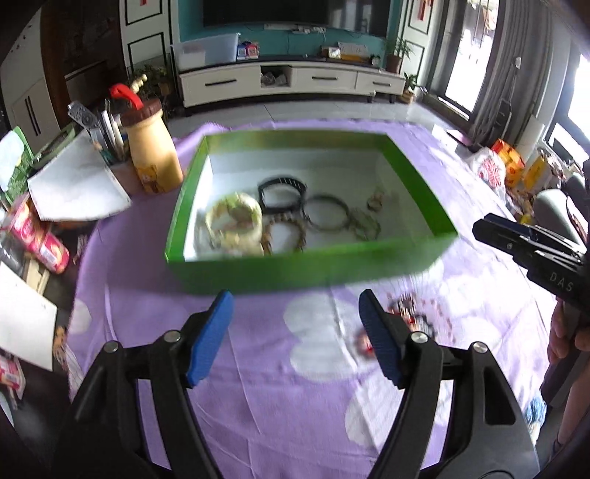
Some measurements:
depth at the shallow green box at (302, 271): 19.0 centimeters
lens-to-brown lid at (142, 113) distance: 20.7 centimeters
deeper object, point (420, 333) vs point (328, 200): point (328, 200)
distant one of the cream-coloured watch at (236, 221), point (149, 298): the cream-coloured watch at (236, 221)
closer to viewer point (445, 80) vs point (305, 343): point (305, 343)
point (307, 379) to the brown lid at (142, 113) straight line: 35.0 centimeters
